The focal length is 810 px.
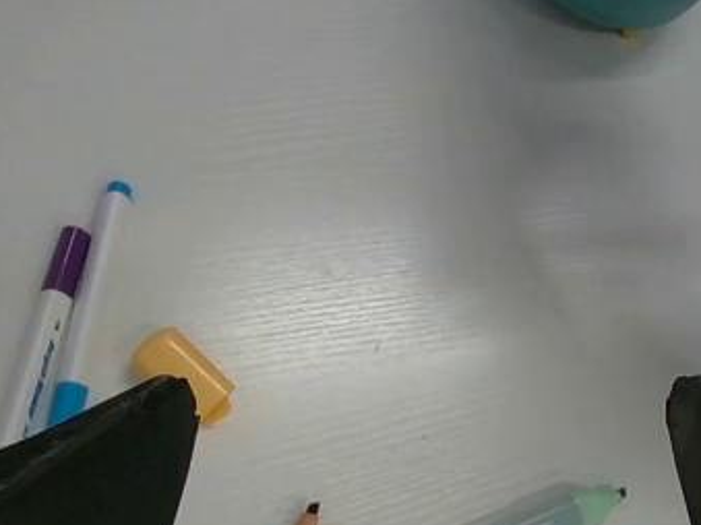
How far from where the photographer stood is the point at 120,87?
1.304ft

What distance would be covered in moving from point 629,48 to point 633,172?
8.7cm

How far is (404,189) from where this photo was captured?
0.414 m

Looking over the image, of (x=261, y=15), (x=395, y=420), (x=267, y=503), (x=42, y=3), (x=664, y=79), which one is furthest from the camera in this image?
(x=664, y=79)

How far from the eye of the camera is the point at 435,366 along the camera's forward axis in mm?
383

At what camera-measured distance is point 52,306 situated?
346mm

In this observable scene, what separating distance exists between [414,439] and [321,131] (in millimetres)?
160

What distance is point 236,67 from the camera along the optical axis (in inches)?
16.38

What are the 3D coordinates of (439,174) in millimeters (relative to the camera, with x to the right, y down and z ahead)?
(47, -45, 422)

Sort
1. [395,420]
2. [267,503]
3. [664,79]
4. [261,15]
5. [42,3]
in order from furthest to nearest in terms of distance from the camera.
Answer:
[664,79], [261,15], [42,3], [395,420], [267,503]

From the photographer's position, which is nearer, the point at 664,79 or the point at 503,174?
the point at 503,174

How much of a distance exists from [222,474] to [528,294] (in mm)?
174

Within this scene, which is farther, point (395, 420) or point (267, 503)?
point (395, 420)

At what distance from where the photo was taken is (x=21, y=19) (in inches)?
15.68

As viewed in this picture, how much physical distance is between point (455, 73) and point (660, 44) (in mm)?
148

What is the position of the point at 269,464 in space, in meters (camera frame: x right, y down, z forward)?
(-0.034, 0.086, 0.350)

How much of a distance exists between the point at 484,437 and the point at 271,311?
0.115 meters

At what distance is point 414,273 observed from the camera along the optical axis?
0.398 m

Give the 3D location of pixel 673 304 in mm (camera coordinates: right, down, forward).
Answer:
(178, 23, 428)

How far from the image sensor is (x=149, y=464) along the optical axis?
0.443 feet

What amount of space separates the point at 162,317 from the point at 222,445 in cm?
6.1

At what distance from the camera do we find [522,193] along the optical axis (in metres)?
0.430
